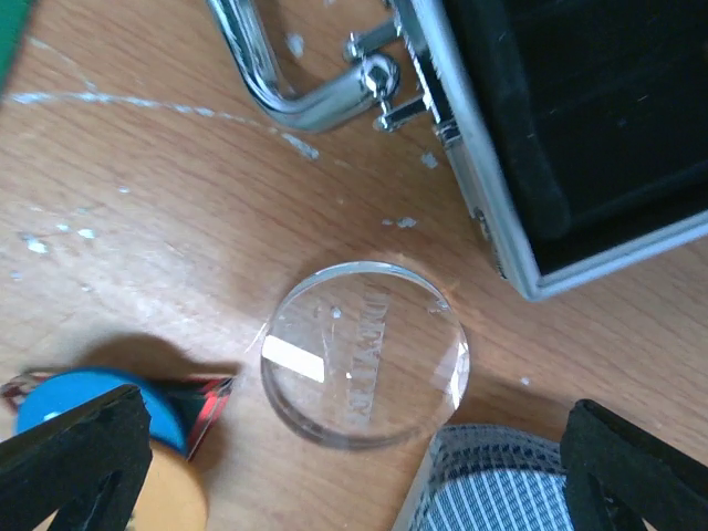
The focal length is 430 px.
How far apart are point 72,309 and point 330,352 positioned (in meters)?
0.078

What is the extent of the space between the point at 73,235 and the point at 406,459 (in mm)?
123

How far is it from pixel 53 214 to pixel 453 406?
130 mm

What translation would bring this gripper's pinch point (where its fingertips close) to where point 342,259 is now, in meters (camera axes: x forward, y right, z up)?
(0.028, -0.005, 0.034)

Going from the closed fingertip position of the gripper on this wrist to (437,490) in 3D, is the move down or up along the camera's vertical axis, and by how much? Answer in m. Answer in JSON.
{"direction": "down", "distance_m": 0.025}

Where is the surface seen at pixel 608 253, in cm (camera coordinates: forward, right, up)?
(9.0, 5.4, 0.2)

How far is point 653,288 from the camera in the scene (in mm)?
127

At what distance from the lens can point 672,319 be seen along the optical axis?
5.10 inches

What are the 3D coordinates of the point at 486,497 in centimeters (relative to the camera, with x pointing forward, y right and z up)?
(11.4, 3.5, -6.2)

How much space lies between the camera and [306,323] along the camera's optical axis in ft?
0.423

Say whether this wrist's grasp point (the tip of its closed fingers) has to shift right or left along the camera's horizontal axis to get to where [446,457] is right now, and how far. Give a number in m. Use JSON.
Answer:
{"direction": "right", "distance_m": 0.025}

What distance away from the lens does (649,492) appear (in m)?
0.069

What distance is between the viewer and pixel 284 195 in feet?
0.388

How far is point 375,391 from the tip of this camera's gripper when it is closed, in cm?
4.1

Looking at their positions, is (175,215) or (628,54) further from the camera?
(175,215)

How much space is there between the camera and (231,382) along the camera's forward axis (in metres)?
0.134

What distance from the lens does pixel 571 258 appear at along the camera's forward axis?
9.0cm

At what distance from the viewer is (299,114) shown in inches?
3.85

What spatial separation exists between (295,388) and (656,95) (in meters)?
0.122

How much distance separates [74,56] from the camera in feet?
0.353

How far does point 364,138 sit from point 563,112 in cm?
4.8

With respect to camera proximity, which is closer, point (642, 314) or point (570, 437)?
point (570, 437)

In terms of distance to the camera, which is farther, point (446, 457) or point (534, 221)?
point (446, 457)

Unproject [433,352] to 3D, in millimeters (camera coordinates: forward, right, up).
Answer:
(132, 24, -27)

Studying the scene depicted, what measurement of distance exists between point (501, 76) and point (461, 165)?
0.081ft
